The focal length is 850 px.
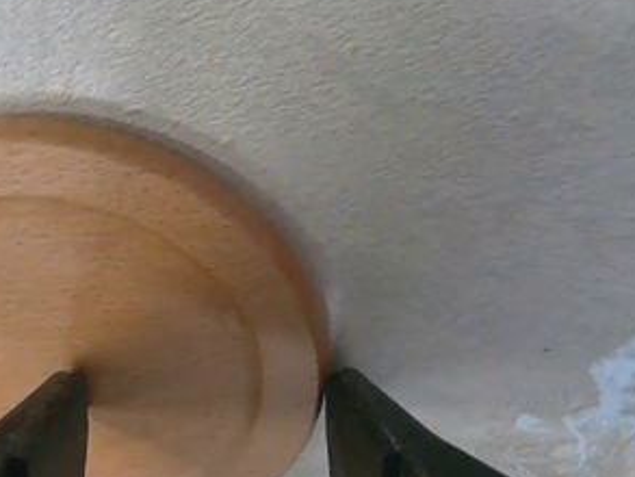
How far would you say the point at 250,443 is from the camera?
0.151 m

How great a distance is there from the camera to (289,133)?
12.5cm

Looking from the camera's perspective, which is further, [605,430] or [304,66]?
[605,430]

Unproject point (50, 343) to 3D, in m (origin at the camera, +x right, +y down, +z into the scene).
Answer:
(-0.046, 0.018, 0.141)

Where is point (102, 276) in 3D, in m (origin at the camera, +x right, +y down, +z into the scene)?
(-0.034, 0.006, 0.133)

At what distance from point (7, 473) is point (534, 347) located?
89 mm

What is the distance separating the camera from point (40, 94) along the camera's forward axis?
12.3 centimetres

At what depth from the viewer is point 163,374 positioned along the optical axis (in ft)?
0.469

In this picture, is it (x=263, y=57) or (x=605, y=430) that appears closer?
(x=263, y=57)

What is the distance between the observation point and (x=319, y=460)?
163 mm

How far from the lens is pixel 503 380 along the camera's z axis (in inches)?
5.89

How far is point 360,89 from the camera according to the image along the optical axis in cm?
12.1

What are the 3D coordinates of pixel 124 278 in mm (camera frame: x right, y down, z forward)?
(-31, 6, 133)

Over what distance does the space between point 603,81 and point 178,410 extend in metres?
0.085

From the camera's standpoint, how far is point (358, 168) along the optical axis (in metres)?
0.128

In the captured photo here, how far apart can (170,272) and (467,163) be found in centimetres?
4.7

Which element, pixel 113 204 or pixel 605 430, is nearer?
pixel 113 204

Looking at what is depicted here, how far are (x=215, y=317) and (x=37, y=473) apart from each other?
0.043 m

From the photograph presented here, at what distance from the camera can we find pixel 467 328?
14.4 cm

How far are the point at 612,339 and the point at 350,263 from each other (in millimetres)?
45

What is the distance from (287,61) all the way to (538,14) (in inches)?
1.30
